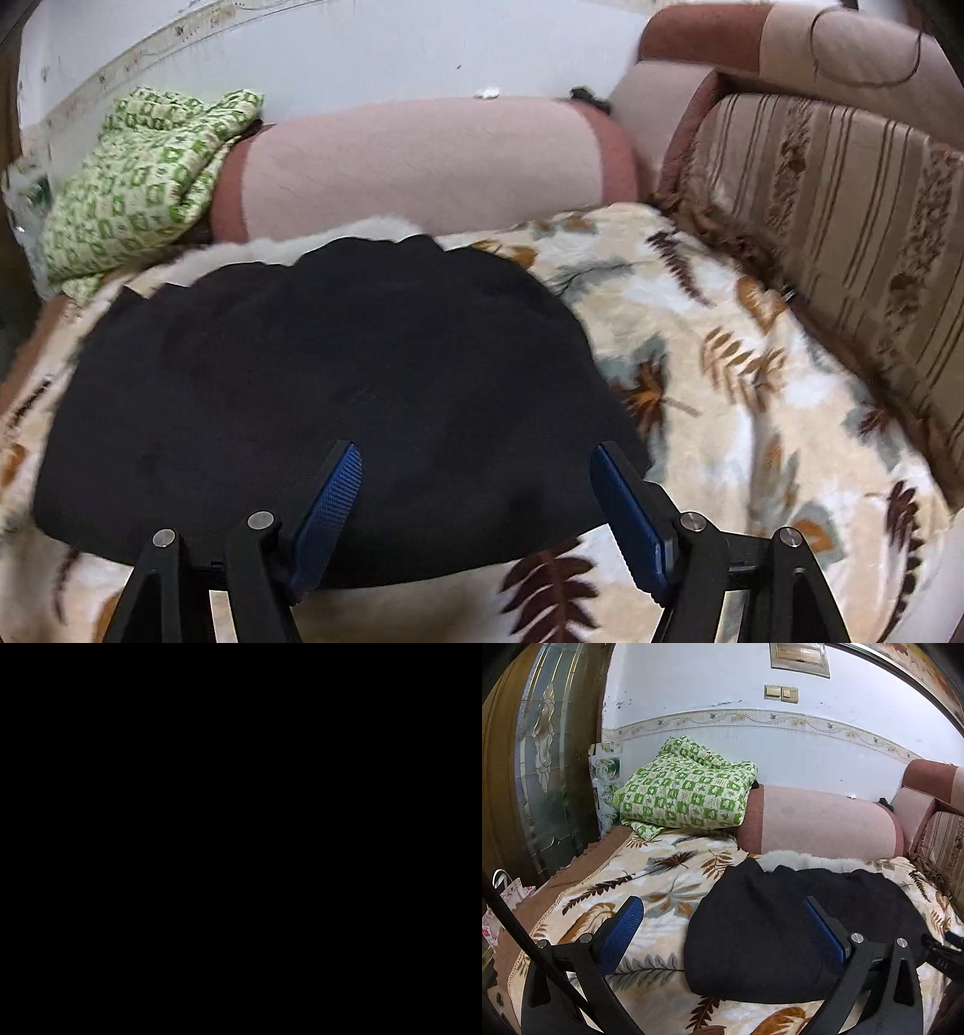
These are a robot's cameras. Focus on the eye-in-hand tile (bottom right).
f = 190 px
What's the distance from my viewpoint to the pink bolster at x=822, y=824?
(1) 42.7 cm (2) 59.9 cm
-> (2) 59.9 cm
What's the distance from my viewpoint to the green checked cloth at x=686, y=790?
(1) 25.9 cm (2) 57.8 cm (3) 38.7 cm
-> (2) 57.8 cm
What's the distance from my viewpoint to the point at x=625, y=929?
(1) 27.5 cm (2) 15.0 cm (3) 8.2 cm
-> (3) 8.2 cm
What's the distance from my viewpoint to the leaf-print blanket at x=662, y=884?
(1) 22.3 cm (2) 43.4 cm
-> (2) 43.4 cm
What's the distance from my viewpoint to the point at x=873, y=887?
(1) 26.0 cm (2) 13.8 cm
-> (1) 26.0 cm
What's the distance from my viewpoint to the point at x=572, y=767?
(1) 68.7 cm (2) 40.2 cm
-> (1) 68.7 cm
